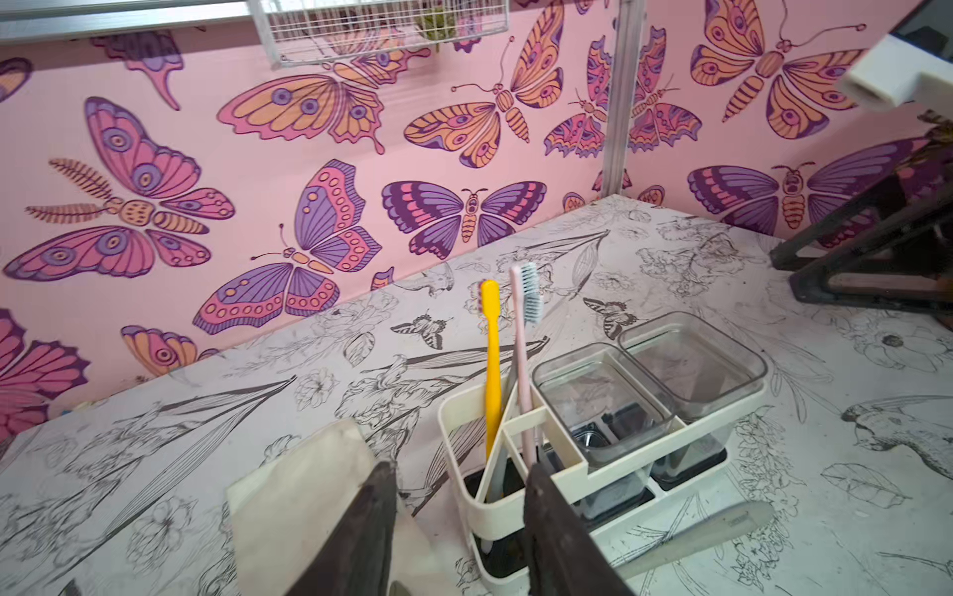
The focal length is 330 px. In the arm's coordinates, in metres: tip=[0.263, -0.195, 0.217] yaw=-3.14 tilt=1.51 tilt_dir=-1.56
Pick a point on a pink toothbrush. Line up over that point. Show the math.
Pink toothbrush: at (520, 371)
Spot straight below the gripper: below the picture
Error right in the picture ≈ 0.032 m
Error up in the picture ≈ 0.123 m
Picture right, in the arm's axes = (cos(yaw), sin(yaw)) = (cos(-3.14), sin(-3.14)) = (-1.000, -0.002)
Picture up, in the arm's axes = (-sin(yaw), cos(yaw)) = (0.002, -1.000)
Move = error right × picture right + error up × picture up = 0.032 × (-1.000, -0.002) + 0.123 × (0.002, -1.000) = (-0.032, -0.123) m
Target = tip + move = (0.263, -0.195) + (-0.032, -0.123) = (0.231, -0.318) m
Distance to move = √((-0.032)² + (-0.123)²) = 0.127 m
Lined up already (within 0.02 m)? 0.127 ≥ 0.02, so no
